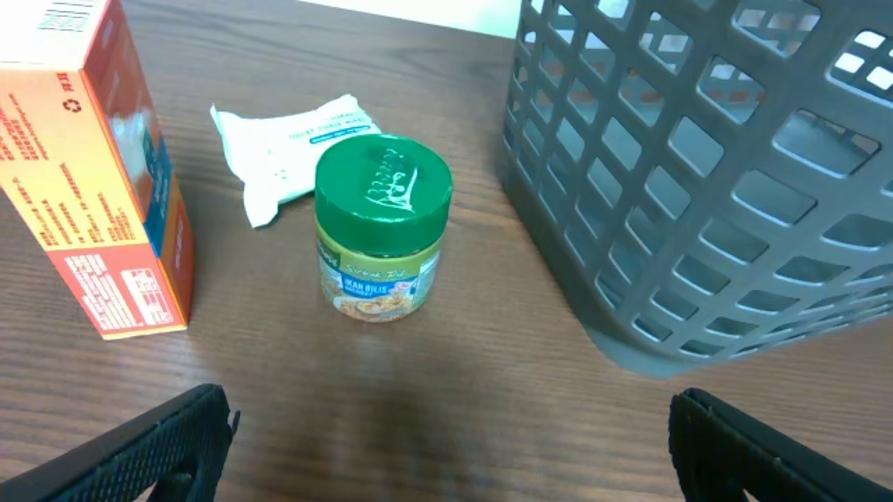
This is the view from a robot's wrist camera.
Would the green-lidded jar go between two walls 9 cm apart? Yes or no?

yes

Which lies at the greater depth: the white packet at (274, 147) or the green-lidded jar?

the white packet

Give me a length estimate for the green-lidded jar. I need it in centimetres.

10.0 cm

